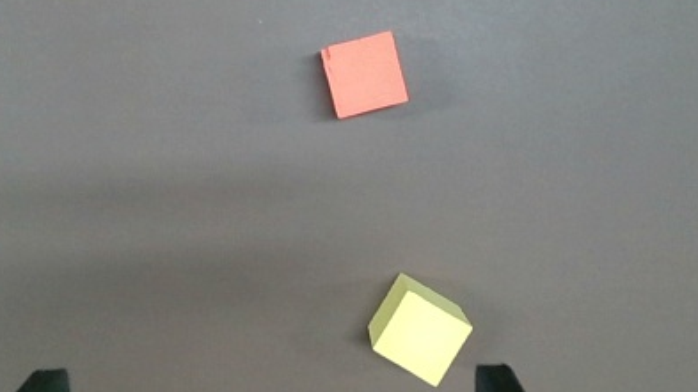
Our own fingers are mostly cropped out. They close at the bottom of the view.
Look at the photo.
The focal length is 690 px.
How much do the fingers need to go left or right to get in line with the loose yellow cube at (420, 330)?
Maybe 9.7 centimetres right.
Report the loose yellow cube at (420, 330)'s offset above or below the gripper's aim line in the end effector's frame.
Go 15.8 centimetres down.
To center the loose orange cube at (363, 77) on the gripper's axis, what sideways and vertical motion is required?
It's 4.9 centimetres right and 5.3 centimetres up.
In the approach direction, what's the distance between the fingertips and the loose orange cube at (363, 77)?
39.9 centimetres in the pointing direction.
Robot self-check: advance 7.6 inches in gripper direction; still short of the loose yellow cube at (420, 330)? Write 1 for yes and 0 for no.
1
